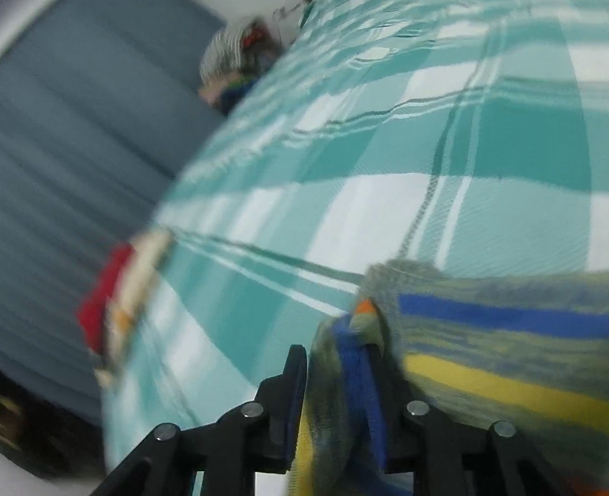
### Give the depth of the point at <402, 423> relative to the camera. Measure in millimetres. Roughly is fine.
66 millimetres

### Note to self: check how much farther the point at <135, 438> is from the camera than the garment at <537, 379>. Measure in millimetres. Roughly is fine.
207 millimetres

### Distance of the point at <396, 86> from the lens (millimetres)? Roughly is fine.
263 millimetres

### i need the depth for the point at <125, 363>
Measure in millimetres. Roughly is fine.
449 millimetres

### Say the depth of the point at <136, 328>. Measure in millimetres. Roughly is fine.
483 millimetres

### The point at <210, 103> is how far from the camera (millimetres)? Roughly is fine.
1690 millimetres

